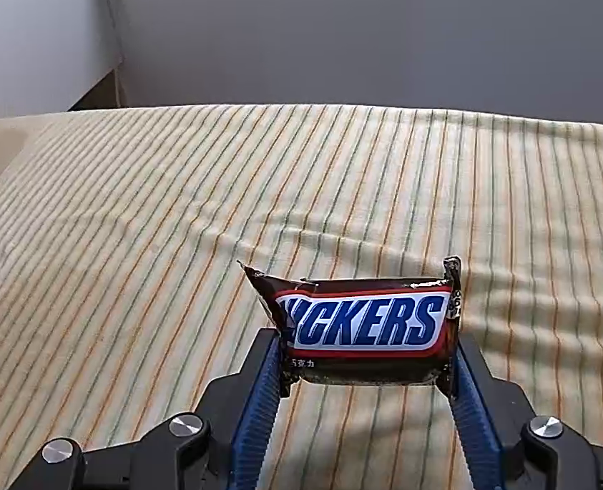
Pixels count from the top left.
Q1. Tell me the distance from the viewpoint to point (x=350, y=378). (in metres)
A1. 0.104 m

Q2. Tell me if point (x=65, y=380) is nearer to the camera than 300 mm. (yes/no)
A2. Yes

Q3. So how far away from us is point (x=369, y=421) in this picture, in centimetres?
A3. 13.2 cm

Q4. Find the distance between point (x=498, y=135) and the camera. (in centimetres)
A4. 22.5 cm

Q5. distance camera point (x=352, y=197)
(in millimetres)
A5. 205 mm

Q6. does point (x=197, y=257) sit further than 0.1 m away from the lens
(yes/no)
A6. Yes

